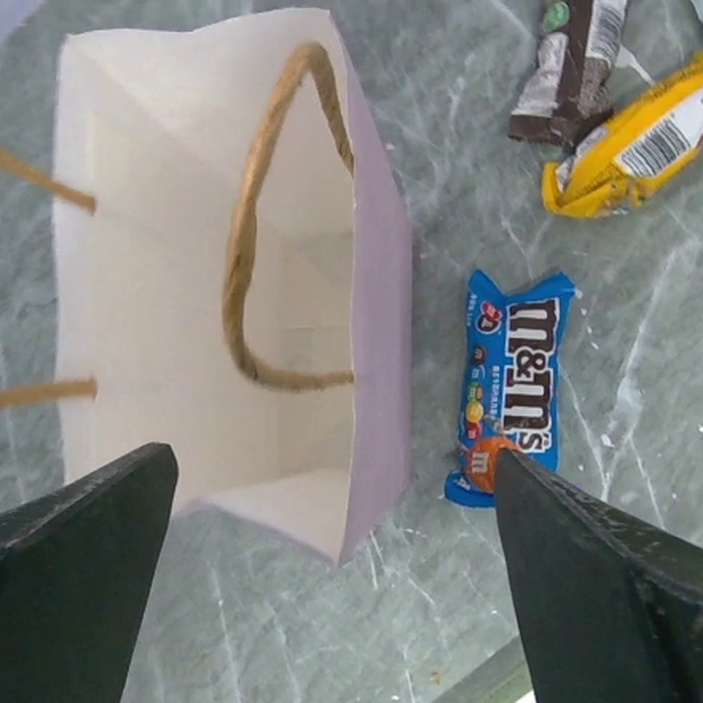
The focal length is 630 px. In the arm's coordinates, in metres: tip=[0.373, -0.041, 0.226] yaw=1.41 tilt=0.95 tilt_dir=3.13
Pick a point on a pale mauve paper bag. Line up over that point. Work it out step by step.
Pale mauve paper bag: pixel (158, 107)
Going straight down, the gripper lands at: (444, 442)
Error right in the image ≈ -0.074 m
Error up in the image ≈ 0.112 m
Image right, in the arm's axes = (cos(yaw), sin(yaw)) = (cos(1.41), sin(1.41)) = (0.160, 0.987)
Image up, in the arm's axes = (-sin(yaw), cos(yaw)) = (-0.987, 0.160)
Move = error right * image right + error up * image up = -0.074 * (0.160, 0.987) + 0.112 * (-0.987, 0.160) = (-0.122, -0.055) m
Target = tip + move = (0.373, -0.041) + (-0.122, -0.055) = (0.251, -0.096) m
Length of the move = sqrt((-0.122)^2 + (-0.055)^2) = 0.134 m
Lined up to begin with (within 0.02 m)? 0.134 >= 0.02, so no
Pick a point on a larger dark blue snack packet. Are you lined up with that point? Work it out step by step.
Larger dark blue snack packet: pixel (515, 330)
Going straight down, the gripper lands at: (444, 442)
Error right in the image ≈ 0.040 m
Error up in the image ≈ 0.059 m
Image right, in the arm's axes = (cos(yaw), sin(yaw)) = (cos(1.41), sin(1.41)) = (0.160, 0.987)
Image up, in the arm's axes = (-sin(yaw), cos(yaw)) = (-0.987, 0.160)
Move = error right * image right + error up * image up = 0.040 * (0.160, 0.987) + 0.059 * (-0.987, 0.160) = (-0.052, 0.049) m
Target = tip + move = (0.373, -0.041) + (-0.052, 0.049) = (0.321, 0.008) m
Length of the move = sqrt((-0.052)^2 + 0.049^2) = 0.071 m
Lined up (within 0.02 m)? 0.071 >= 0.02, so no
